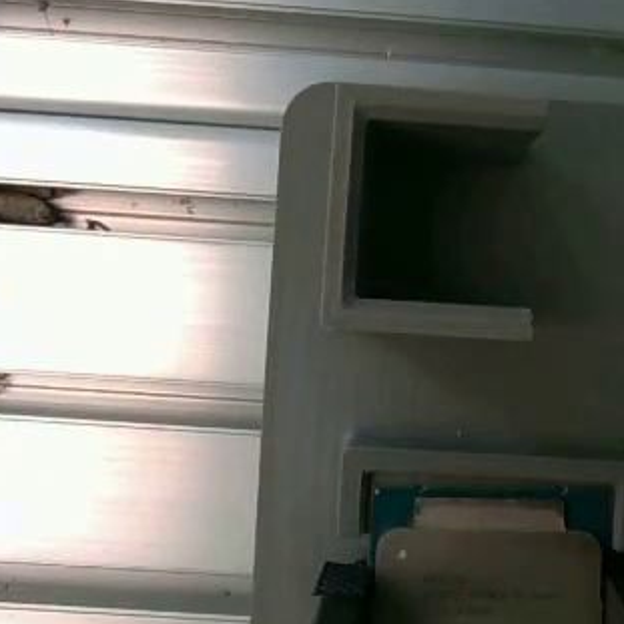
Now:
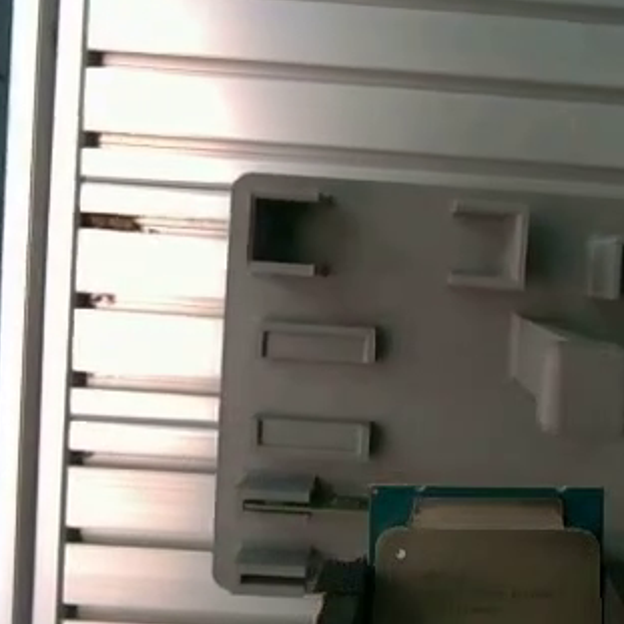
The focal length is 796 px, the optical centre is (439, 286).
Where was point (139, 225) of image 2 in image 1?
[64, 212]
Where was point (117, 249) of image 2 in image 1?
[7, 270]
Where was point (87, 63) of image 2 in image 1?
out of view
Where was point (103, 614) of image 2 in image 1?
out of view
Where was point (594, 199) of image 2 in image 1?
out of view
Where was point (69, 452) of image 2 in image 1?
out of view
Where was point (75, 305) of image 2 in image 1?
out of view
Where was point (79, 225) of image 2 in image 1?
out of view
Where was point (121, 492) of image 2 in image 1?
out of view
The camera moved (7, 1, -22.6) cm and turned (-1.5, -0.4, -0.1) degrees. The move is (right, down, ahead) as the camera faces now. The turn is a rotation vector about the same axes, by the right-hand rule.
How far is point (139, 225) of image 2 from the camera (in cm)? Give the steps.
Same point in image 1: (64, 212)
Lens distortion: small
With the camera's turn undone = (64, 212) rotated by (1.5, 0.4, 0.1) degrees = (70, 191)
Parallax in x = 70 - 139 = -69 px
Pixels from centre = 70 - 439 = -369 px
Depth = (focal length · move right - pixels from centre · move ahead) / parallax = (796 · 7 - (-369) · (-22.6)) / (-69) = (5572 - 8339.4) / (-69) = -2767.4 / (-69) = 40.1 cm
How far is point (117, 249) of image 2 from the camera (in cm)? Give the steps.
Same point in image 1: (7, 270)
Lens distortion: small
With the camera's turn undone = (7, 270) rotated by (1.5, 0.4, 0.1) degrees = (14, 248)
Parallax in x = 14 - 117 = -103 px
Pixels from centre = 14 - 439 = -425 px
Depth = (focal length · move right - pixels from centre · move ahead) / parallax = (796 · 7 - (-425) · (-22.6)) / (-103) = (5572 - 9605) / (-103) = -4033 / (-103) = 39.2 cm
